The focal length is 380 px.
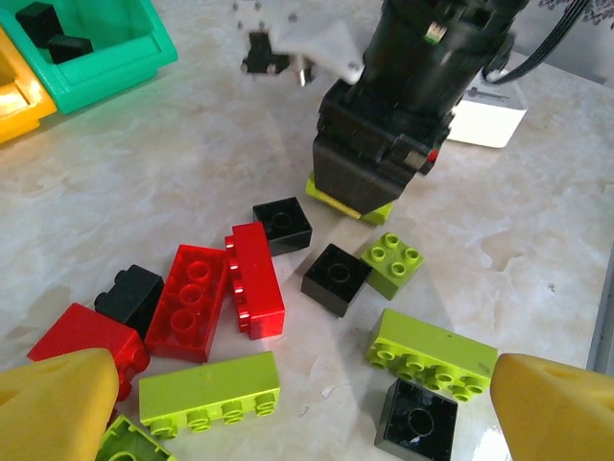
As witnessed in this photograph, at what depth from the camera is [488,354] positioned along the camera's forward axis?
0.197 metres

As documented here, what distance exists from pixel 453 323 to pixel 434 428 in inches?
3.09

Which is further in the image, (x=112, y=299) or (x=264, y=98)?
(x=264, y=98)

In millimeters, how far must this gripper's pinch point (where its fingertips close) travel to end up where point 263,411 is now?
111

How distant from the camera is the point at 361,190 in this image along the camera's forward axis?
9.09 inches

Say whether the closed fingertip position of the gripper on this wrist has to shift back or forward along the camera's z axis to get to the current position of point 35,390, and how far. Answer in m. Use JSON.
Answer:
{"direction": "back", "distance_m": 0.024}

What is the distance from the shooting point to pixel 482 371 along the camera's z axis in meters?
0.192

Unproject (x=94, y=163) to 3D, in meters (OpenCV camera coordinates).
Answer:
(-0.164, -0.056, 0.298)

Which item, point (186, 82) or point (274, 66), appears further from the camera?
point (186, 82)

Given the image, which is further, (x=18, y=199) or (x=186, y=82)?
(x=186, y=82)

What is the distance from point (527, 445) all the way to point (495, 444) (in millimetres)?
146

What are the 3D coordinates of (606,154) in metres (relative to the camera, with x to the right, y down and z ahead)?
(0.308, -0.080, 0.376)

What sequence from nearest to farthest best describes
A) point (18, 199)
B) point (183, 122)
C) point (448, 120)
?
1. point (448, 120)
2. point (18, 199)
3. point (183, 122)

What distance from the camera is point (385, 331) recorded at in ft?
0.658

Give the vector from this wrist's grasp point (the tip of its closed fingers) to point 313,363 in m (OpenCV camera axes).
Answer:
(0.006, 0.041, 0.124)

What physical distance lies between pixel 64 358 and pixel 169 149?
0.848 ft

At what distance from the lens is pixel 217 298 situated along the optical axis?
0.698 ft

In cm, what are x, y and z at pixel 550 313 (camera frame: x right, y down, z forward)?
(16.9, 5.4, 25.3)

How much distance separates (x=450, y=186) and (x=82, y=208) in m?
0.290

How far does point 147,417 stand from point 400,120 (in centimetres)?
18.5

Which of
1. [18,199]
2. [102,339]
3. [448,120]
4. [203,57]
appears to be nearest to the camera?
[102,339]

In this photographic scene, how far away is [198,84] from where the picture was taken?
378 millimetres

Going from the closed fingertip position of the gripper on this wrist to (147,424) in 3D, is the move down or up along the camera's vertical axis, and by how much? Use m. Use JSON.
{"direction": "down", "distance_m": 0.051}

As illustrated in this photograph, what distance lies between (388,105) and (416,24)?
0.040 meters

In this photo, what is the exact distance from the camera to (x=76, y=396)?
7.9 cm

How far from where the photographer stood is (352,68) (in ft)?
0.643

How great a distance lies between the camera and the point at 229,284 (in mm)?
242
